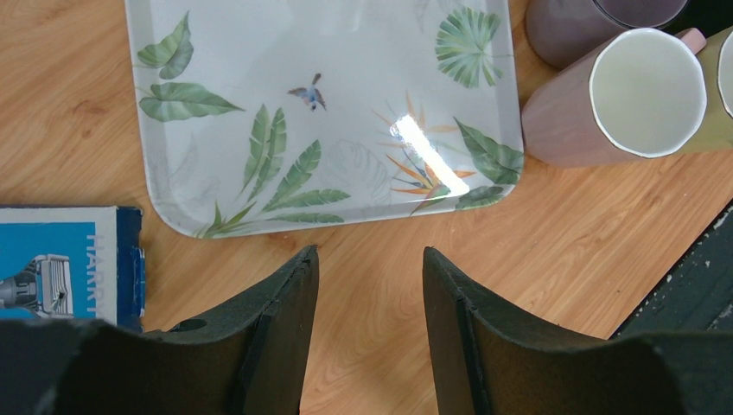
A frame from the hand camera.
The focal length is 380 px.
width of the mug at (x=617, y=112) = 8 cm
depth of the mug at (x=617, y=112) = 27 cm
